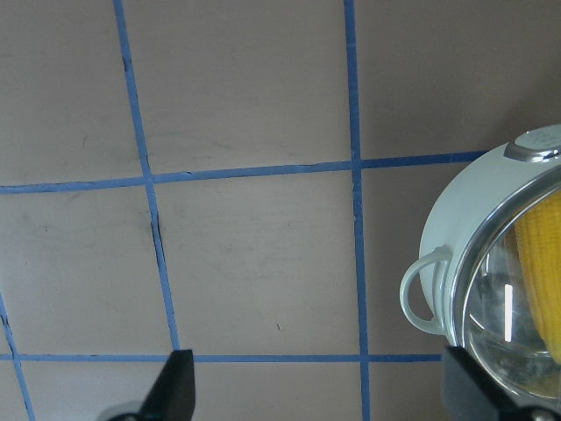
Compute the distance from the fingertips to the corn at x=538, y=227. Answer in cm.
27.6

